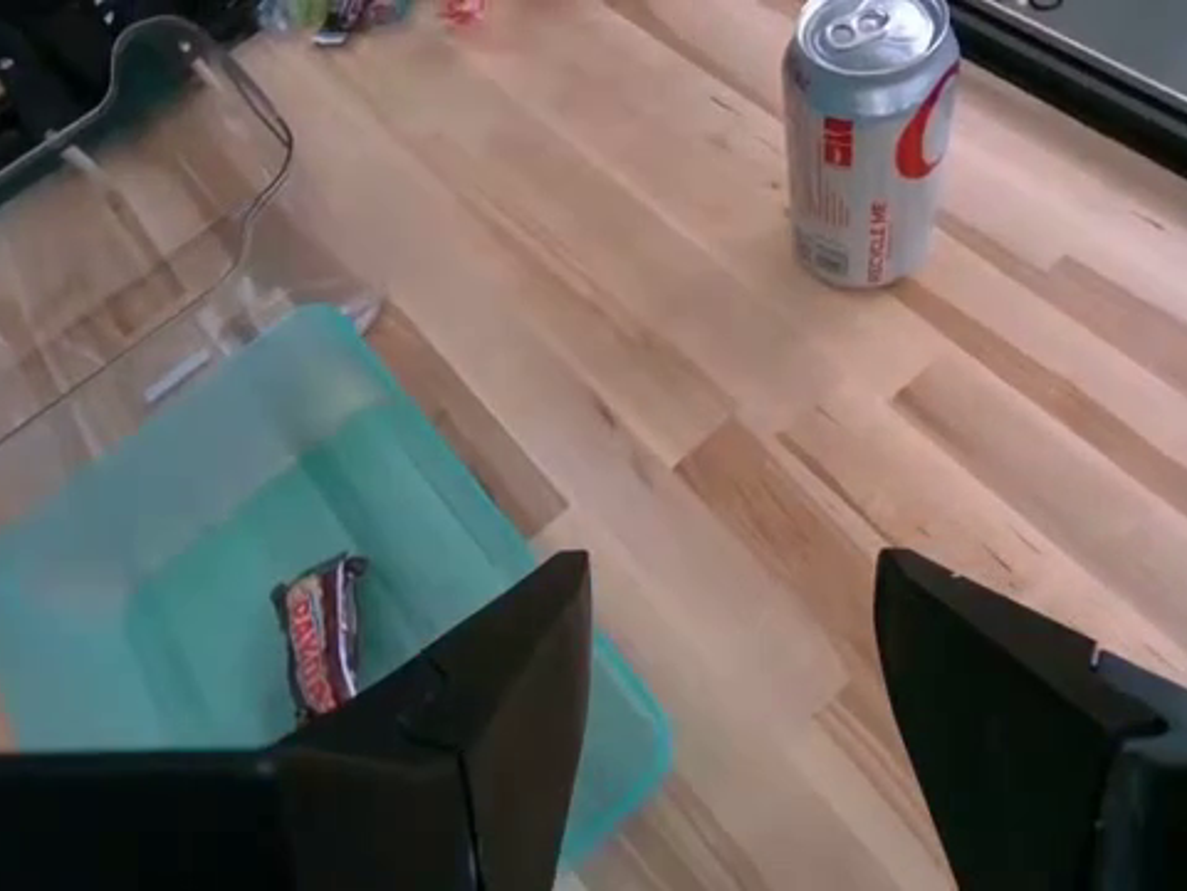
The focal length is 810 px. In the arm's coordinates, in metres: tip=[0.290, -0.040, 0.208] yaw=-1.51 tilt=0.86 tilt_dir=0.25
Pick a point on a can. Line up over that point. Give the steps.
Can: pixel (876, 50)
Spot straight below the gripper: (824, 758)
Offset right in the picture ≈ 0.042 m
Offset up in the picture ≈ 0.220 m
Picture right, in the arm's axes = (cos(yaw), sin(yaw)) = (cos(-1.51), sin(-1.51)) = (0.061, -0.998)
Picture up, in the arm's axes = (-sin(yaw), cos(yaw)) = (0.998, 0.061)
Move = offset right * picture right + offset up * picture up = 0.042 * (0.061, -0.998) + 0.220 * (0.998, 0.061) = (0.222, -0.028) m
Goal = tip + move = (0.290, -0.040) + (0.222, -0.028) = (0.512, -0.068) m
Length of the move = sqrt(0.222^2 + (-0.028)^2) = 0.224 m
Lined up to begin with (within 0.02 m)? 0.224 >= 0.02, so no
